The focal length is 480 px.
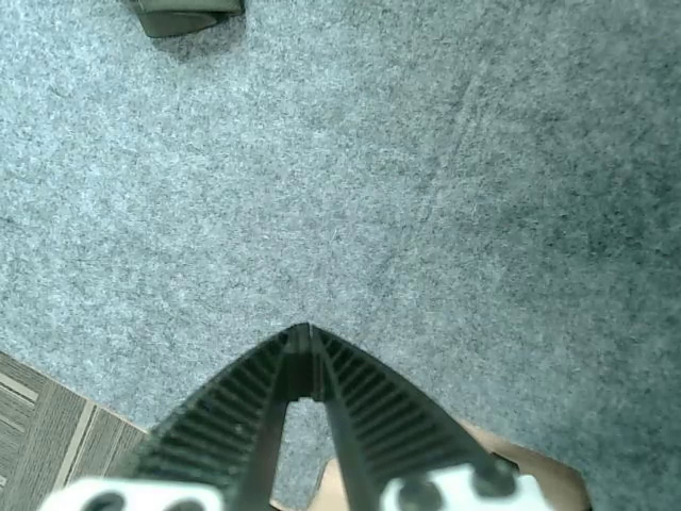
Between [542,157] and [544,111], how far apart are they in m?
0.02

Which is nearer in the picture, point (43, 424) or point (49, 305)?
point (49, 305)

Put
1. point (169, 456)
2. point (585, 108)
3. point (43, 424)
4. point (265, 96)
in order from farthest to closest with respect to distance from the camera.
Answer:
point (43, 424) > point (265, 96) > point (585, 108) > point (169, 456)

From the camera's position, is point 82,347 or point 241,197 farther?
point 82,347

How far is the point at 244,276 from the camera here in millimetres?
264

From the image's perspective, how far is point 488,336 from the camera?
0.24m

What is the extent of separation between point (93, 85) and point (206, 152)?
78 mm

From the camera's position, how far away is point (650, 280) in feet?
0.74

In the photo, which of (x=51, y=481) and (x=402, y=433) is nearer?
(x=402, y=433)

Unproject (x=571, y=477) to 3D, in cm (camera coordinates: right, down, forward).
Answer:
(11.1, 10.5, 22.9)

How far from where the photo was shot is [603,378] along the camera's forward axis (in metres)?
0.23

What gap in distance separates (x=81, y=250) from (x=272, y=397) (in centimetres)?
22.5

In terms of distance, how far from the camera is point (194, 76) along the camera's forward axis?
26.1 cm

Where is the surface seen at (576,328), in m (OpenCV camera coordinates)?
(0.114, 0.034, 0.231)

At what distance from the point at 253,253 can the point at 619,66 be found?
0.654 ft

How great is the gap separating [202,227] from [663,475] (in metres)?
0.26

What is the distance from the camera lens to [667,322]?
0.737ft

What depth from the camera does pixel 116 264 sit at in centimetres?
27.8

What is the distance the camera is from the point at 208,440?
3.57 inches

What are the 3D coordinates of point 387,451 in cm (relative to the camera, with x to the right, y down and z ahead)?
(0.9, 3.5, 8.7)

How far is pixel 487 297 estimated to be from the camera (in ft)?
0.78

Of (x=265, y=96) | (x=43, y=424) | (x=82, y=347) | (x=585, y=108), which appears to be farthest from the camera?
(x=43, y=424)
